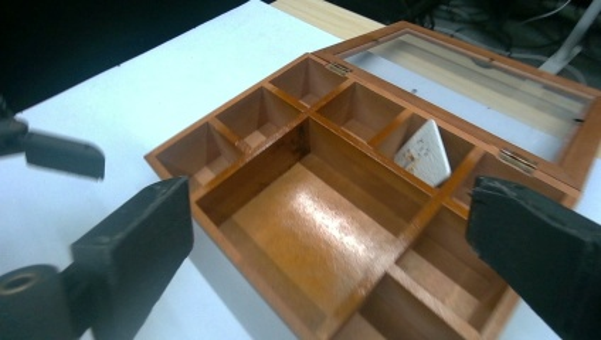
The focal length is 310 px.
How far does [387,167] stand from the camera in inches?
9.01

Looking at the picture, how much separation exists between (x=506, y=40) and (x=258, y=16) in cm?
156.9

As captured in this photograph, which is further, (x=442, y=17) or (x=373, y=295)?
(x=442, y=17)

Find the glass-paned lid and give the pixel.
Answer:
[481,78]

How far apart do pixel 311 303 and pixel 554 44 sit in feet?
6.239

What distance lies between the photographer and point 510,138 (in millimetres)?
300

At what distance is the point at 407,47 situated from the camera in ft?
1.312

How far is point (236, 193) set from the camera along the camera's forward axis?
0.835 ft

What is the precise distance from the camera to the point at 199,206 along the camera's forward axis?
22.8 cm

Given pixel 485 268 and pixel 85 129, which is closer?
pixel 485 268

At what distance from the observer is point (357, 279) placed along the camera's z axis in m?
0.230

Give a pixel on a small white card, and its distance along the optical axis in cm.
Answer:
(425, 152), 24.6 cm

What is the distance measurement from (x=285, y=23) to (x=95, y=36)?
266mm

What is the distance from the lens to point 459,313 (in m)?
0.211

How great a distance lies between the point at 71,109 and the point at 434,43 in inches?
18.25

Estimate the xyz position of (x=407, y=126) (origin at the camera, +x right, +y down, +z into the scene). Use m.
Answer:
(0.094, -0.037, 0.269)

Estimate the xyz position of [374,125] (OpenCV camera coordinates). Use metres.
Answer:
(0.075, -0.044, 0.308)

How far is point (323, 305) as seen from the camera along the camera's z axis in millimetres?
221

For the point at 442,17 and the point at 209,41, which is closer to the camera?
the point at 209,41
